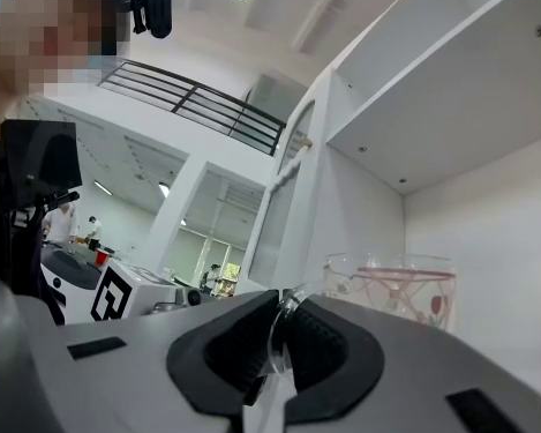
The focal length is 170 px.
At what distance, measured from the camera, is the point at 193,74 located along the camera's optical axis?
2.341m

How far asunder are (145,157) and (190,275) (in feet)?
13.108

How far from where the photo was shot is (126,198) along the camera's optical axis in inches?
206.39

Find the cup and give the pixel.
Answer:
[399, 288]

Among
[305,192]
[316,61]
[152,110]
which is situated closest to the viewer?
[305,192]

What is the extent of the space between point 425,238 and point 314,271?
252 millimetres

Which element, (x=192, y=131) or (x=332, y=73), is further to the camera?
(x=192, y=131)

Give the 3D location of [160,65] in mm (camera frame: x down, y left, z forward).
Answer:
(-2592, 1979, 2153)

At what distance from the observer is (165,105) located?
206.1cm

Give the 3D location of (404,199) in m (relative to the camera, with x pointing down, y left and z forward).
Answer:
(-0.037, -0.310, 0.339)

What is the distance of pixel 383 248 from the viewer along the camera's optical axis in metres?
0.278

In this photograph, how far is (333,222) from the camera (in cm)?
24.9

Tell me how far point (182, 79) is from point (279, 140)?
1.925 m

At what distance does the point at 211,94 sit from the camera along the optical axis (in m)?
2.353

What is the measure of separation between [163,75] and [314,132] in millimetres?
3342

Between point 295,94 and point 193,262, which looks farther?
point 193,262

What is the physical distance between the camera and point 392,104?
0.579 feet

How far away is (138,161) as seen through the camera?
2.801m
